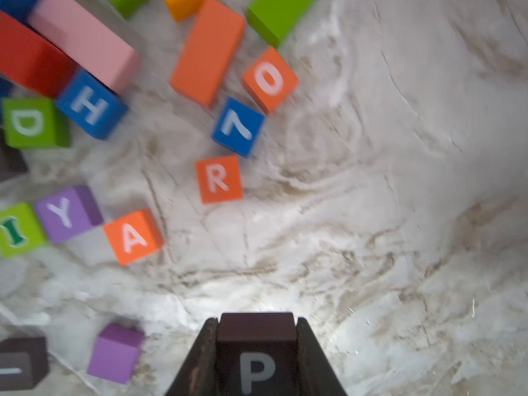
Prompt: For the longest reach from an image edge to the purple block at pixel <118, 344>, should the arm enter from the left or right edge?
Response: right

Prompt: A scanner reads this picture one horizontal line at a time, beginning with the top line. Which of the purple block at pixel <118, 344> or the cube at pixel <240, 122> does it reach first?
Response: the cube

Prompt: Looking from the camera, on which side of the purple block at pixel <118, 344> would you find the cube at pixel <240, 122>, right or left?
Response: right

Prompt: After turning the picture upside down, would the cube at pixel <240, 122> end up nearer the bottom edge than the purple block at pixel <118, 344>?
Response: yes

